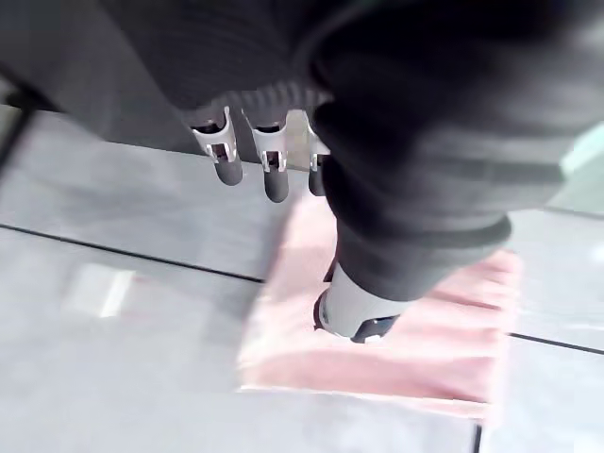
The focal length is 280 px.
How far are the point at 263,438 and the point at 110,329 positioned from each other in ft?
1.05

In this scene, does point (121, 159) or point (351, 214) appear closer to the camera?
point (351, 214)

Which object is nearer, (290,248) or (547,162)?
(547,162)

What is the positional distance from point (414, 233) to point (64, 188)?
0.74 metres

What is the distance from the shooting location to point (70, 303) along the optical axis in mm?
524

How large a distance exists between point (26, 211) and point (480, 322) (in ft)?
2.77

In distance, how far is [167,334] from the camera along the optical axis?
1.627ft

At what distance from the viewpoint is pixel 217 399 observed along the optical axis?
0.46 m

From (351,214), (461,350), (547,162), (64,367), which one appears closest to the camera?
(547,162)

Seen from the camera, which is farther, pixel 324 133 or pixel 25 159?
pixel 25 159

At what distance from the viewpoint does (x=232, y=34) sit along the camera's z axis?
2.64 inches

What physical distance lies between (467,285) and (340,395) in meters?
0.25

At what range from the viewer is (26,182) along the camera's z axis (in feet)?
1.97

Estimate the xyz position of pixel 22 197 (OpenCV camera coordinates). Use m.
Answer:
(-0.593, -0.083, 0.591)

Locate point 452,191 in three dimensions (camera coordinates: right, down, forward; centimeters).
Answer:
(3.3, -1.1, 6.6)

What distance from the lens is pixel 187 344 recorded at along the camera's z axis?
1.602 feet

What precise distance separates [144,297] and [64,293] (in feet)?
0.51

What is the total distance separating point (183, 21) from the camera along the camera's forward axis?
6.6 cm

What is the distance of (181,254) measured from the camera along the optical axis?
529 millimetres

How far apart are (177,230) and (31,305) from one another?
0.30 metres

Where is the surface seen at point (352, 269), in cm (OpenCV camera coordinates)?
(1.7, 1.2, 10.9)

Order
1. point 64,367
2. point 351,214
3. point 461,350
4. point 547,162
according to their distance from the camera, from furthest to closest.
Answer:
point 64,367, point 461,350, point 351,214, point 547,162

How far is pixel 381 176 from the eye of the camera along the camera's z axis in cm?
6.9
